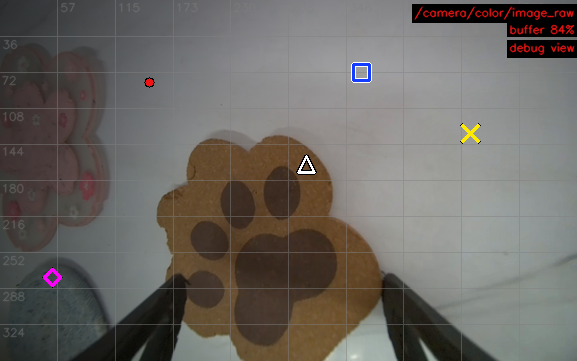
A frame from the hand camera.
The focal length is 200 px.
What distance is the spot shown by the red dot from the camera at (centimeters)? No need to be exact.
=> 13 centimeters.
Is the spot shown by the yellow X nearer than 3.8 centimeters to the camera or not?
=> No.
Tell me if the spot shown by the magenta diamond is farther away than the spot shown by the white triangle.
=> Yes.
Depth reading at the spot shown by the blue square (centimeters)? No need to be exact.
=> 10 centimeters.
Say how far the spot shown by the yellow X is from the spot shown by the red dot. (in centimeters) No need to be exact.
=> 18 centimeters.
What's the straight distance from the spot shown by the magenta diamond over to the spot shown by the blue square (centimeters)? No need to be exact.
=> 25 centimeters.
